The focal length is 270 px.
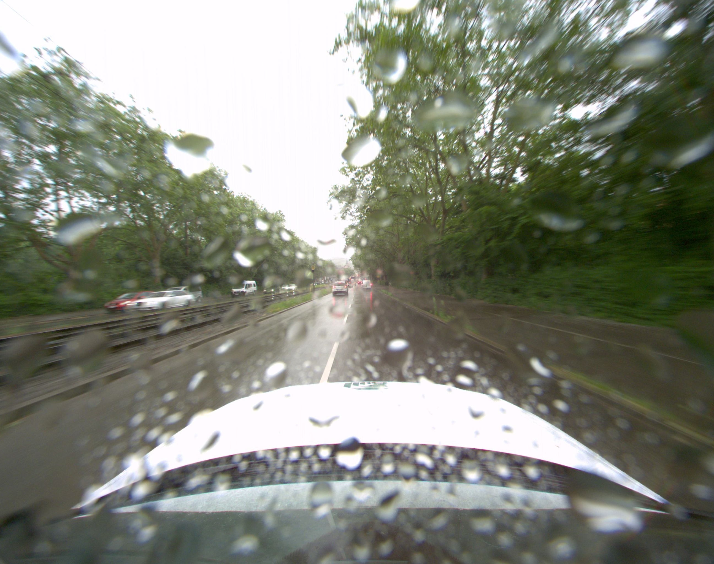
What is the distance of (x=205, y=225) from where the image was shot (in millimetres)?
30839

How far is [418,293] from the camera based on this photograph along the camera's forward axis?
26.8 m

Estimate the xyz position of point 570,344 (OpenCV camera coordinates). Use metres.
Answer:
(4.39, 1.33, 5.64)

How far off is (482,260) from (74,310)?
99.8 ft

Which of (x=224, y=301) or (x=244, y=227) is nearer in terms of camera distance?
(x=224, y=301)

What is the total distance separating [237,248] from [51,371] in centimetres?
5484

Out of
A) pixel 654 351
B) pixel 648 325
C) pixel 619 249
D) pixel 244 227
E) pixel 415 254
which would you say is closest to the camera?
pixel 654 351

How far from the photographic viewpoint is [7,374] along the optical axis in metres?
4.87

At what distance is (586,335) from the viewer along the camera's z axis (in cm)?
617

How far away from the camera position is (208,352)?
601 cm

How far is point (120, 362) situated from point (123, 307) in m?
19.1

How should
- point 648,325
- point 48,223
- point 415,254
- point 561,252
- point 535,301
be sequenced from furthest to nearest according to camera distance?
point 415,254 > point 48,223 > point 561,252 > point 535,301 > point 648,325

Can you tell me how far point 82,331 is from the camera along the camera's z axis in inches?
336

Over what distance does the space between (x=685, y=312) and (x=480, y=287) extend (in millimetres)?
10376

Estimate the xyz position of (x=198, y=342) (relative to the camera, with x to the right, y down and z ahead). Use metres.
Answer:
(-4.15, 1.55, 6.80)

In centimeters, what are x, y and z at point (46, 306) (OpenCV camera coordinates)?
(-2299, 185, 1949)

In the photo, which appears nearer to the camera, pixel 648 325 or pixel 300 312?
pixel 648 325

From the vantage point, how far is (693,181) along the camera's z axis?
5.84 m

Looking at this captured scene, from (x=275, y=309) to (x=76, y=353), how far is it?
8176mm

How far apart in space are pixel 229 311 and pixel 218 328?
6.75 m

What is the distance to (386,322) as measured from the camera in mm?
9880

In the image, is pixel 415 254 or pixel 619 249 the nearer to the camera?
pixel 619 249

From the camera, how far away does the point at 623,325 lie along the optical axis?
6.94 m
